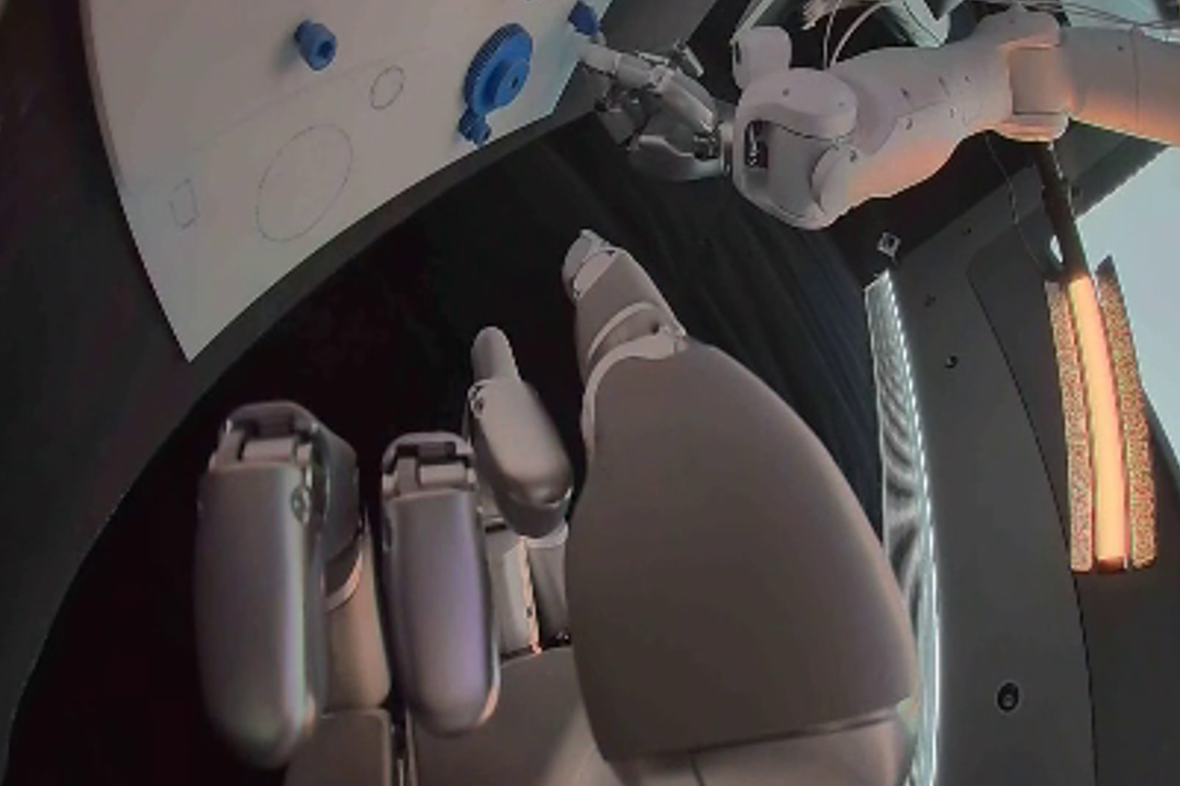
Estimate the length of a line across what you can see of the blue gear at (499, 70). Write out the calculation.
Actual size: about 7.6 cm
Opposite edges: (460, 130), (525, 32)
Apparent size = sqrt((525 - 460)^2 + (130 - 32)^2) = 118 px
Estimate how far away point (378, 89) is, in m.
0.168
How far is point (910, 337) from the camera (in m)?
1.806
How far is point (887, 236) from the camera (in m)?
2.251
